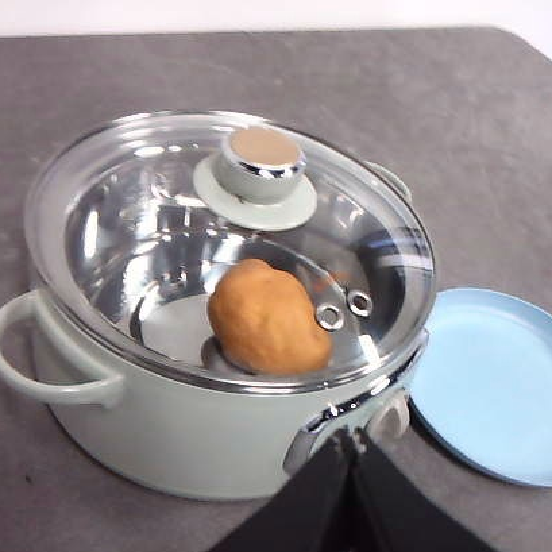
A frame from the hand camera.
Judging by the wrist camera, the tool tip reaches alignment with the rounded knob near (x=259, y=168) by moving up.
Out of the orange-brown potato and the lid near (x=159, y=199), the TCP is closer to the orange-brown potato.
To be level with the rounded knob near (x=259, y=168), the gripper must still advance 215 millimeters.
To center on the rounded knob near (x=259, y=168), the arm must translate left.
